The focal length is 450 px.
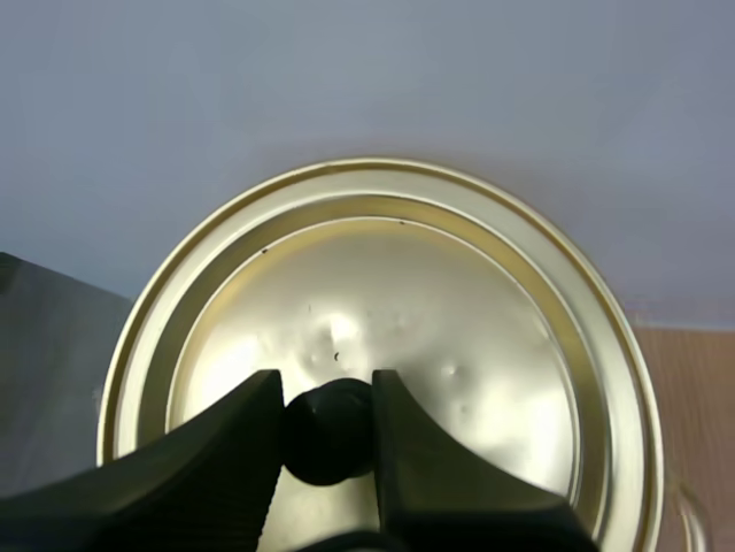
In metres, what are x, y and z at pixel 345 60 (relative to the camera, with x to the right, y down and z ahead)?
(-0.009, -0.060, 0.124)

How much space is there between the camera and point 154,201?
8.75 inches

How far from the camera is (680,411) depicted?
280 millimetres

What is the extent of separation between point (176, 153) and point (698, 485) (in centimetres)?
33.3

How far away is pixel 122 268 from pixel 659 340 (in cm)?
39.8

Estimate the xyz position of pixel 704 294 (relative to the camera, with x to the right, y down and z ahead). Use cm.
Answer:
(17.9, 1.1, 24.1)

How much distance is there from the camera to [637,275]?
228mm

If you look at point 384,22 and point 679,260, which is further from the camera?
point 679,260

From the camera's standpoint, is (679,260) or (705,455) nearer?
(679,260)

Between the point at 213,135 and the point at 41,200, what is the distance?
147 millimetres

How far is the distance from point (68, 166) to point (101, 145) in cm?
3.4

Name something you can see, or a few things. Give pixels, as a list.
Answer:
- black knob (331, 435)

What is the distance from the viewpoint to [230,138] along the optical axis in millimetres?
165

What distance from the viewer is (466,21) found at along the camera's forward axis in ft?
0.356

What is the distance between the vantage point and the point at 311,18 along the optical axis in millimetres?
112

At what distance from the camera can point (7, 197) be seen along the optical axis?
244 mm

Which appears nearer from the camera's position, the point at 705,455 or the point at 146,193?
the point at 146,193

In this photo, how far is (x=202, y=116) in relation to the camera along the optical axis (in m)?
0.155
